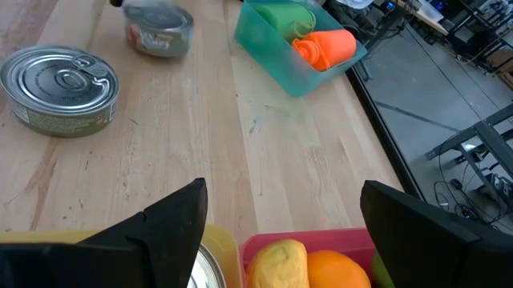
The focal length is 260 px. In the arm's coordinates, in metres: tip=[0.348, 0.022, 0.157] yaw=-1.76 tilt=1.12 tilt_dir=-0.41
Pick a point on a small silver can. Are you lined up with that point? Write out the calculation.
Small silver can: at (205, 263)
Where the gripper would land, going straight down: (215, 255)
Error right in the picture ≈ -0.011 m
Error up in the picture ≈ -0.011 m
Picture right, in the arm's axes = (cos(yaw), sin(yaw)) = (cos(-1.76), sin(-1.76)) = (-0.188, -0.982)
Picture up, in the arm's axes = (-sin(yaw), cos(yaw)) = (0.982, -0.188)
Move = error right × picture right + error up × picture up = -0.011 × (-0.188, -0.982) + (-0.011) × (0.982, -0.188) = (-0.009, 0.013) m
Goal = tip + move = (0.348, 0.022) + (-0.009, 0.013) = (0.339, 0.035) m
Length of the move = √((-0.009)² + 0.013²) = 0.016 m
Lined up (within 0.02 m)? 0.016 < 0.02, so yes
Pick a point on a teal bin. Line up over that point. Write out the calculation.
Teal bin: at (269, 49)
Where the gripper would land, going straight down: (215, 255)
Error right in the picture ≈ 0.059 m
Error up in the picture ≈ 0.344 m
Picture right, in the arm's axes = (cos(yaw), sin(yaw)) = (cos(-1.76), sin(-1.76)) = (-0.188, -0.982)
Picture up, in the arm's axes = (-sin(yaw), cos(yaw)) = (0.982, -0.188)
Move = error right × picture right + error up × picture up = 0.059 × (-0.188, -0.982) + 0.344 × (0.982, -0.188) = (0.327, -0.123) m
Goal = tip + move = (0.348, 0.022) + (0.327, -0.123) = (0.675, -0.101) m
Length of the move = √(0.327² + (-0.123)²) = 0.349 m
Lined up before moving (within 0.02 m)? 0.349 ≥ 0.02, so no
